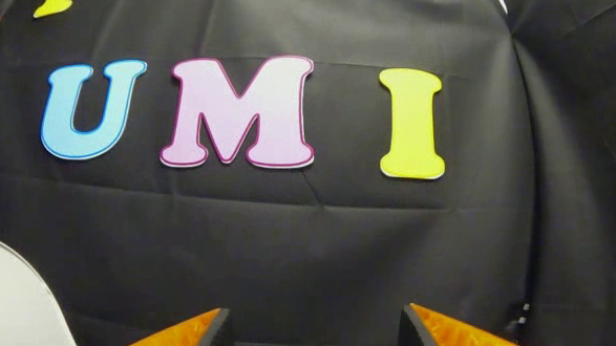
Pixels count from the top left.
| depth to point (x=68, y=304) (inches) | 26.1 |
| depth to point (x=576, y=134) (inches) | 26.1 |
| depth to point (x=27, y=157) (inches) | 29.1 |
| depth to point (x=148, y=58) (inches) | 31.6 |
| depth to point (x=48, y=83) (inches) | 31.1 |
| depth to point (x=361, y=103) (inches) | 30.5 |
